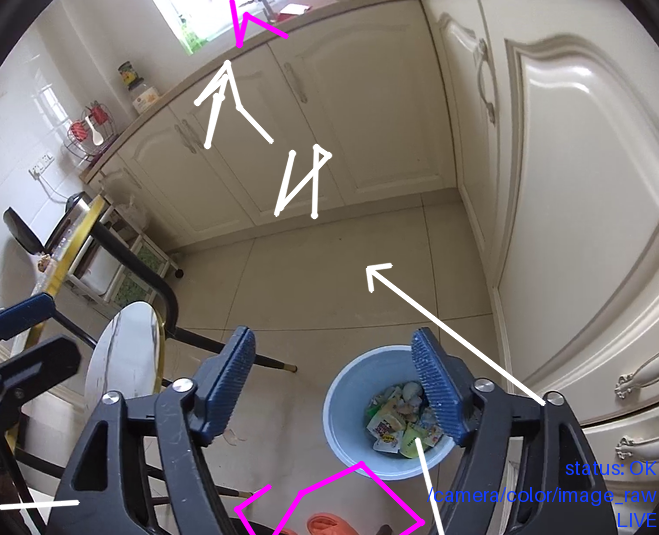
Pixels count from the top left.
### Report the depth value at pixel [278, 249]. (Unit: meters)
1.125

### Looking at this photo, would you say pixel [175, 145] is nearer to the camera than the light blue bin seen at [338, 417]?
Nope.

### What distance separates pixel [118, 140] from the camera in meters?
0.781

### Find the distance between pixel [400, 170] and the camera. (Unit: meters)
0.844

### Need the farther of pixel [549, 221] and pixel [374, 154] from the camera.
pixel [374, 154]

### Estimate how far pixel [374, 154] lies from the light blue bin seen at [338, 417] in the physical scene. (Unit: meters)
0.752

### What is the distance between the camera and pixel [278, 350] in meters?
0.836

